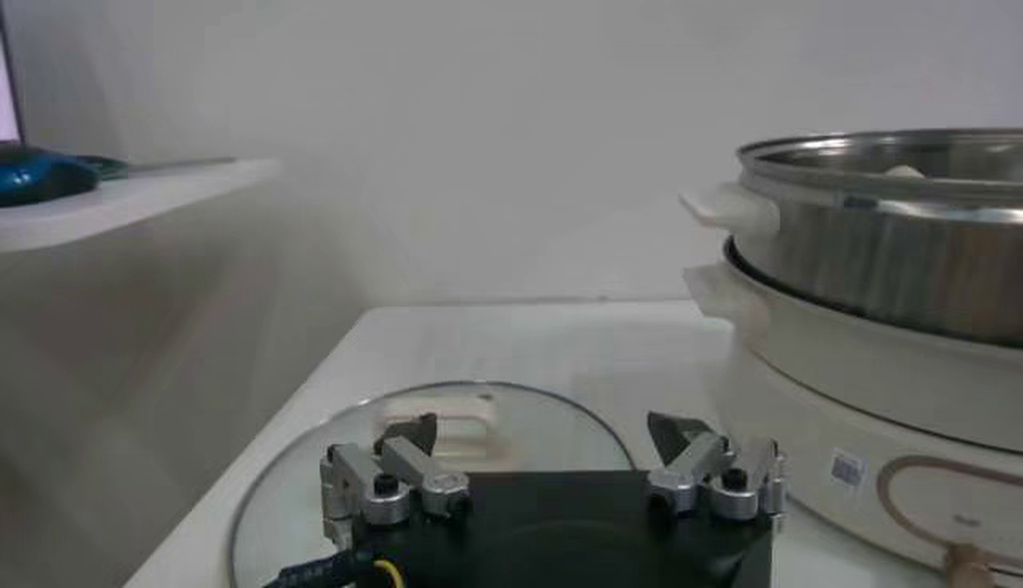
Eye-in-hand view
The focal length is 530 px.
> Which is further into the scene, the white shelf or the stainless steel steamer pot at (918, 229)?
The white shelf
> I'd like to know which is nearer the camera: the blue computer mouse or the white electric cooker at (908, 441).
The white electric cooker
